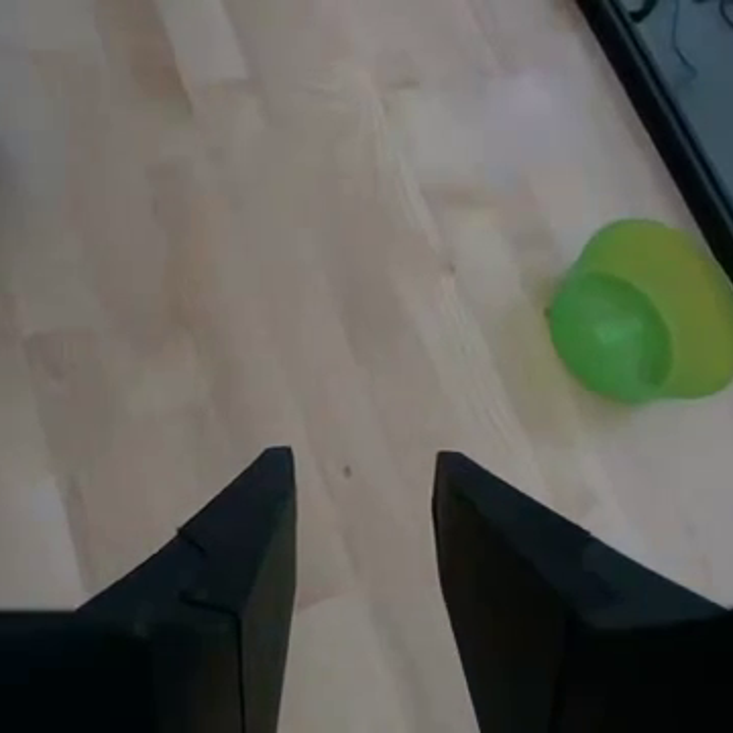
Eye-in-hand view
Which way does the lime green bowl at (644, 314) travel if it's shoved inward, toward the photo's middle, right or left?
left
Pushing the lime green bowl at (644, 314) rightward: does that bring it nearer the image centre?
no
